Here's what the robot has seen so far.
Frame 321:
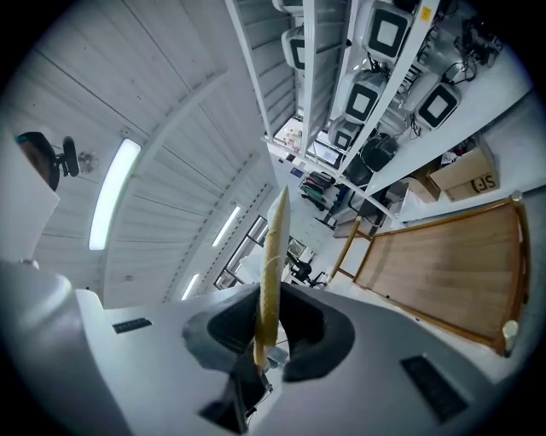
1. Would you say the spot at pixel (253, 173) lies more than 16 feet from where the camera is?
no
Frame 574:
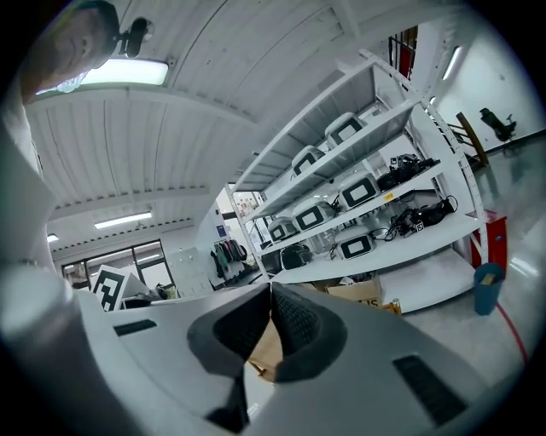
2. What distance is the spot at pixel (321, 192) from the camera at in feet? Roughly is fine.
5
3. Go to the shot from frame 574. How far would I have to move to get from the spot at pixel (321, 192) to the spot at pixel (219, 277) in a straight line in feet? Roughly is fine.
13
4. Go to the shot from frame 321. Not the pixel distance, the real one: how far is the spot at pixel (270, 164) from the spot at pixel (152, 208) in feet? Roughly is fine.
10
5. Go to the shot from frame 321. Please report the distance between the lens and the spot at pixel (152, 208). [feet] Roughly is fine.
5
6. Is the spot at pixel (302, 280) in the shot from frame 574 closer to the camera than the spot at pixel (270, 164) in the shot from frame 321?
yes
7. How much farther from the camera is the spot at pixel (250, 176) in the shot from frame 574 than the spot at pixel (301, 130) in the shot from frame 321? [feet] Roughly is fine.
1
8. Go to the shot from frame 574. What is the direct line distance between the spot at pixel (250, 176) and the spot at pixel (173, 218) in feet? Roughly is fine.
11
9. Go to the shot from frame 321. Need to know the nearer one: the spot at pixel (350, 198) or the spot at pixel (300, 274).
spot at pixel (350, 198)
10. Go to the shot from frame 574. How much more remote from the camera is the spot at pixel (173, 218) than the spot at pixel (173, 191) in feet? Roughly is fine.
4
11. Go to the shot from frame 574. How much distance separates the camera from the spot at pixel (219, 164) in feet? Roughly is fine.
8
